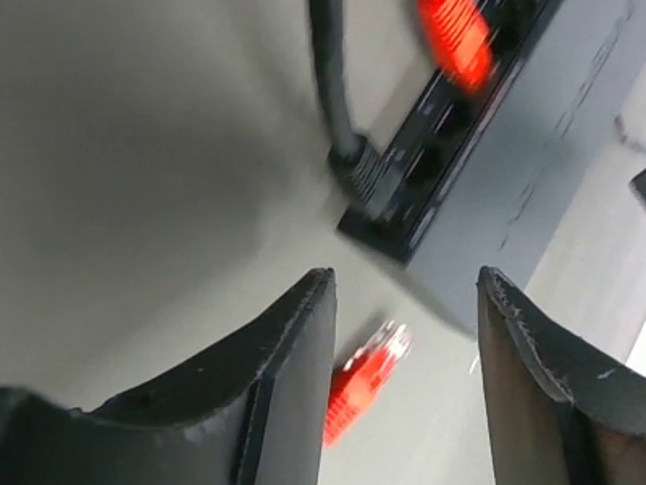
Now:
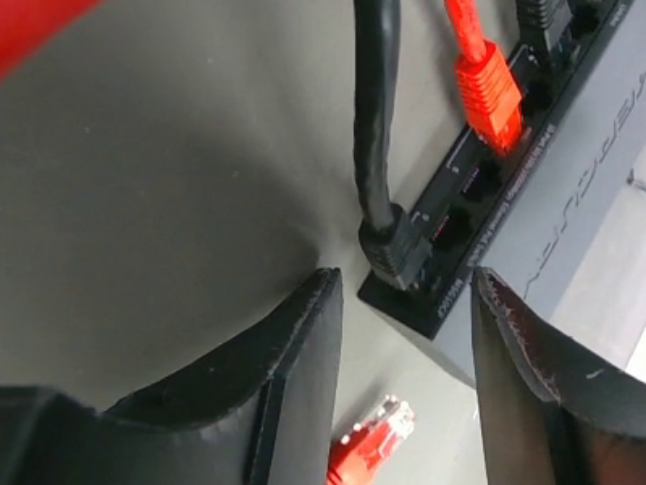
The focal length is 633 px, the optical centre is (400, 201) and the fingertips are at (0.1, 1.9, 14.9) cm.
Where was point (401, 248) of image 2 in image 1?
[368, 176]
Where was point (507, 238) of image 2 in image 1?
[480, 172]
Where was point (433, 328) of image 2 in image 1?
[407, 255]
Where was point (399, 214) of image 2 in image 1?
[364, 142]
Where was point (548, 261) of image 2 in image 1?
[528, 203]
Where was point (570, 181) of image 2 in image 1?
[546, 123]
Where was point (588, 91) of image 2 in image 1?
[556, 29]
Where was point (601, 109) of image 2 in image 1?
[573, 50]
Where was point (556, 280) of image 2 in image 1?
[540, 224]
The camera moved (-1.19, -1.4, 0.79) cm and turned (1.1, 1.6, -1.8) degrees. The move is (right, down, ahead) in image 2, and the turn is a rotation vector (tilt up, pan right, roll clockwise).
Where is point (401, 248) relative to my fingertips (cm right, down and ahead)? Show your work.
Match in image 1: (368, 176)
Lens distortion: small
With the camera's turn undone = (368, 176) rotated by (-1.1, -1.6, 1.8) degrees = (351, 187)
Disparity in y = 187 - 248 = -61 px
Pixels from centre = 187 - 201 = -14 px
Depth = (focal length * move down - pixels from centre * move ahead) / disparity = (633 * (-1.4) - (-14) * 0.79) / (-61) = (-886.2 - (-11.06)) / (-61) = -875.14 / (-61) = 14.3 cm
Right of the camera = (x - centre x) * depth / focal length = (401 - 400) * 14.3 / 633 = 0.0 cm
Down from the camera = (y - centre y) * depth / focal length = (248 - 201) * 14.3 / 633 = 1.1 cm
From the fingertips = (right, down, depth) - fingertips = (0.0, 1.1, 14.3) - (0.1, 1.9, 14.9) = (-0.1, -0.8, -0.6) cm
Between the fingers? maybe
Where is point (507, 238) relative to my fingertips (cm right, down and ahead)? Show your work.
Match in image 1: (480, 172)
Lens distortion: small
With the camera's turn undone = (480, 172) rotated by (-1.1, -1.6, 1.8) degrees = (463, 186)
Disparity in y = 186 - 238 = -52 px
Pixels from centre = 186 - 201 = -15 px
Depth = (focal length * move down - pixels from centre * move ahead) / disparity = (633 * (-1.4) - (-15) * 0.79) / (-52) = (-886.2 - (-11.85)) / (-52) = -874.35 / (-52) = 16.8 cm
Right of the camera = (x - centre x) * depth / focal length = (507 - 400) * 16.8 / 633 = 2.8 cm
Down from the camera = (y - centre y) * depth / focal length = (238 - 201) * 16.8 / 633 = 1.0 cm
From the fingertips = (right, down, depth) - fingertips = (2.8, 1.0, 16.8) - (0.1, 1.9, 14.9) = (2.7, -0.9, 1.9) cm
Between the fingers? no
